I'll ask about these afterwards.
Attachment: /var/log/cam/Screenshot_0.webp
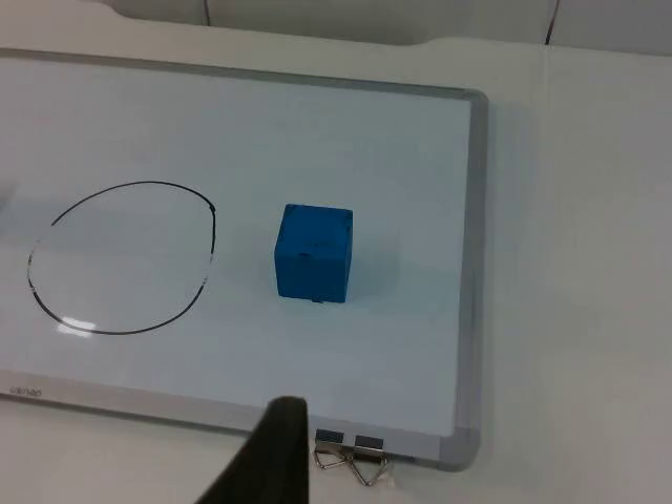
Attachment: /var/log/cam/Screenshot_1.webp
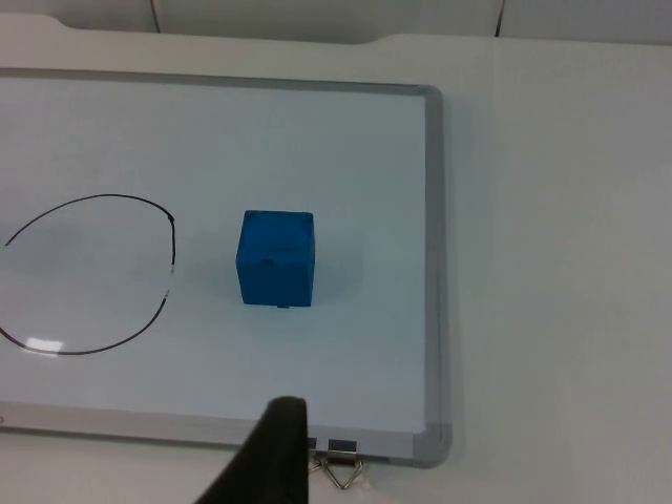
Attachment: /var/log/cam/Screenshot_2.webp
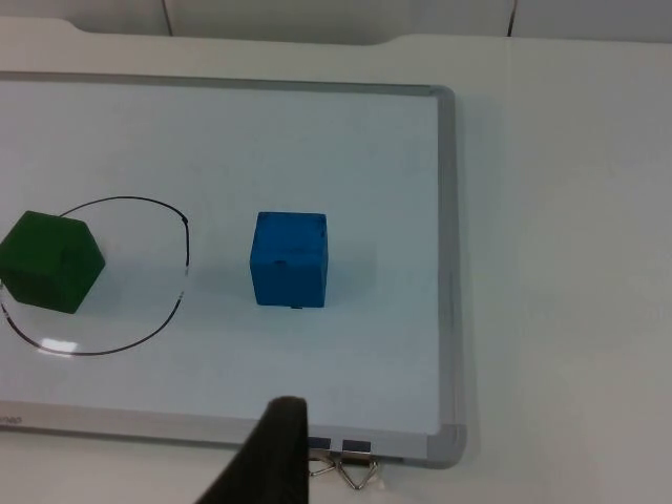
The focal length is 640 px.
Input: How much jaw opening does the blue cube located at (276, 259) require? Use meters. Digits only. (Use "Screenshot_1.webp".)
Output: 0.053
